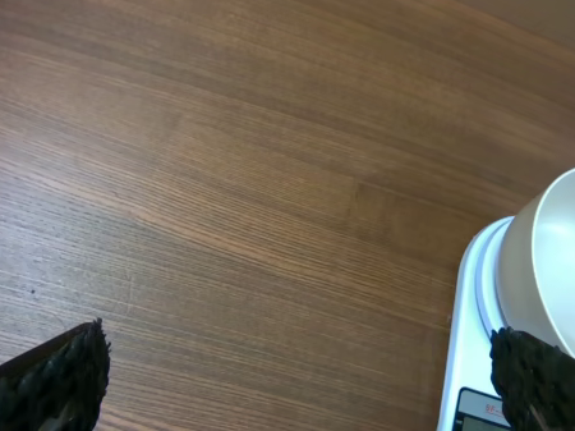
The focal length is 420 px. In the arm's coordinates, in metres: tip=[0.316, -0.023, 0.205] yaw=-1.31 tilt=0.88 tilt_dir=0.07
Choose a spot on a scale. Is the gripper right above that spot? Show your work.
Scale: at (472, 404)
Where the gripper would land: (240, 369)
Gap right in the image ≈ 0.166 m
Gap up in the image ≈ -0.023 m
Image right, in the arm's axes = (cos(yaw), sin(yaw)) = (cos(-1.31), sin(-1.31)) = (0.258, -0.966)
Image up, in the arm's axes = (-sin(yaw), cos(yaw)) = (0.966, 0.258)
Move = gap right × image right + gap up × image up = 0.166 × (0.258, -0.966) + (-0.023) × (0.966, 0.258) = (0.021, -0.166) m
Target = tip + move = (0.316, -0.023) + (0.021, -0.166) = (0.337, -0.189) m
Length of the move = √(0.021² + (-0.166)²) = 0.167 m
Lined up (within 0.02 m)? 0.167 ≥ 0.02, so no
